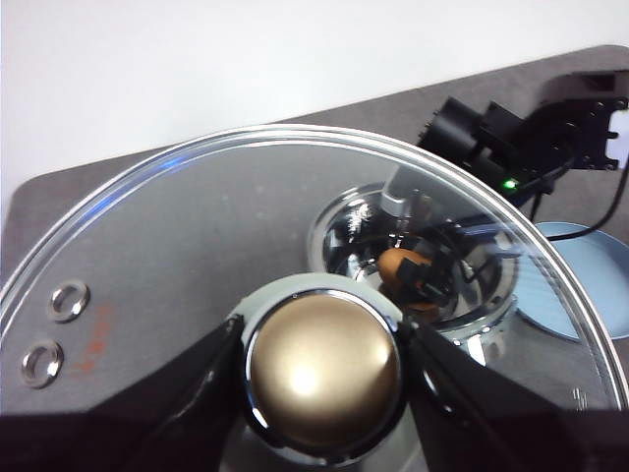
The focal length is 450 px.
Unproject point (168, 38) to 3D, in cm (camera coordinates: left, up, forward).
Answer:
(26.6, 34.3, 77.7)

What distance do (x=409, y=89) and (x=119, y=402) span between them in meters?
1.008

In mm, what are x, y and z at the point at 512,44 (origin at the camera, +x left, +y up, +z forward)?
(-435, 438, 1025)

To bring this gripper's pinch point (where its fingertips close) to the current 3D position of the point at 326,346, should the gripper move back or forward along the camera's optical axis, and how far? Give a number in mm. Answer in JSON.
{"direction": "back", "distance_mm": 25}

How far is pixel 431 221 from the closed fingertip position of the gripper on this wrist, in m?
0.133

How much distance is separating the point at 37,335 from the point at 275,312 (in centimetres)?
11.9

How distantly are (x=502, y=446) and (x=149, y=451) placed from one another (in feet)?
0.181

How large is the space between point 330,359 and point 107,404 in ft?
0.158

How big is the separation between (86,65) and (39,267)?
70.9 cm

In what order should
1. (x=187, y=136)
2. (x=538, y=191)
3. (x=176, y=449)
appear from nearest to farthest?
(x=176, y=449) → (x=538, y=191) → (x=187, y=136)

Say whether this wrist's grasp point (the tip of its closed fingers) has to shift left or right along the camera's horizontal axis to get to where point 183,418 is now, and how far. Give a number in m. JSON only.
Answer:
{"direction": "left", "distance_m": 0.025}

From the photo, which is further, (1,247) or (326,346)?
(1,247)

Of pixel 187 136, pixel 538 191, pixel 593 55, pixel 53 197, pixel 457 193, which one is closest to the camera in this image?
pixel 457 193

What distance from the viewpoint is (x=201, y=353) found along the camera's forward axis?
0.103 metres

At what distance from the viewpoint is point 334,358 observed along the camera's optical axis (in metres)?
0.107

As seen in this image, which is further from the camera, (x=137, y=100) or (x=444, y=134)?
(x=137, y=100)

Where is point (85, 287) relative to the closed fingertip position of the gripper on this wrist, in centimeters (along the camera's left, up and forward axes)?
(9.6, 0.6, 5.0)

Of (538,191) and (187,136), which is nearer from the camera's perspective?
(538,191)

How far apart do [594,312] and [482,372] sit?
0.363 ft

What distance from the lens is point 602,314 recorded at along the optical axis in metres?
0.570

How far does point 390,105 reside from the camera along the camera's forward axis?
3.152 feet

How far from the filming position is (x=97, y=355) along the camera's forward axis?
0.584ft

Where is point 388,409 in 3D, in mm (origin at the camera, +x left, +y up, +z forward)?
(-16, -41, 105)

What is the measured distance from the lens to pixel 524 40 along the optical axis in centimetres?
102.6

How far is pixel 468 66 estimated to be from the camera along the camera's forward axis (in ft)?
3.367

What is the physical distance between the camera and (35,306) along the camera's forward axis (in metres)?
0.177

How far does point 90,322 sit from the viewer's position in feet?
0.595
